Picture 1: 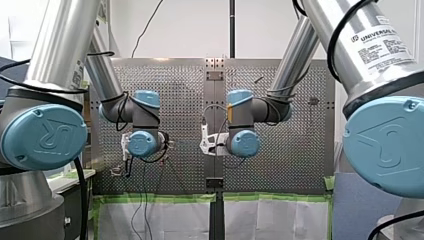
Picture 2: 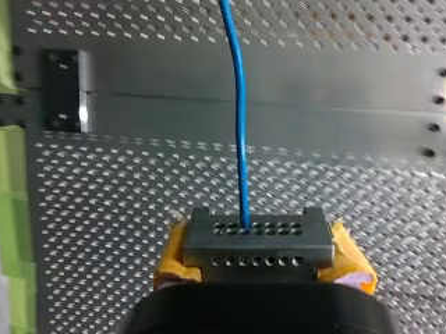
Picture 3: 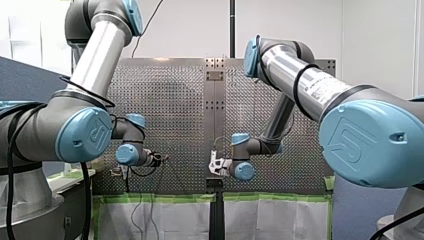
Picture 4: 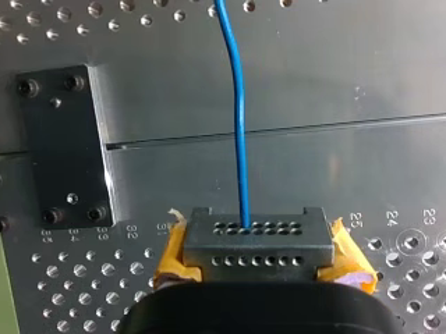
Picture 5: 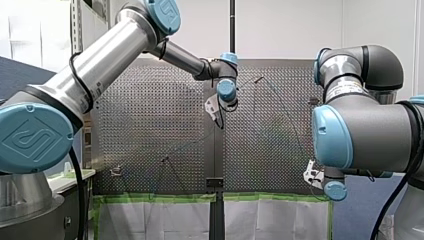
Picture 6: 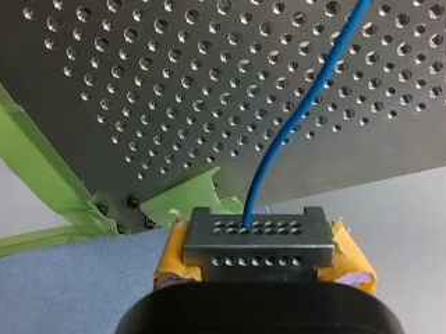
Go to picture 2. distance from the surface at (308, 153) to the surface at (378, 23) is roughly 16 centimetres
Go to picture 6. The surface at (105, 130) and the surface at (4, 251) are 21 centimetres apart.
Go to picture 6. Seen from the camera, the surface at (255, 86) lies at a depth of 29 centimetres.
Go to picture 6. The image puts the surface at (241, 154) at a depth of 34 centimetres.
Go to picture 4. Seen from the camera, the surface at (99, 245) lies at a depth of 28 centimetres.
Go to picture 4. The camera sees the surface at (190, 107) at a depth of 25 centimetres.
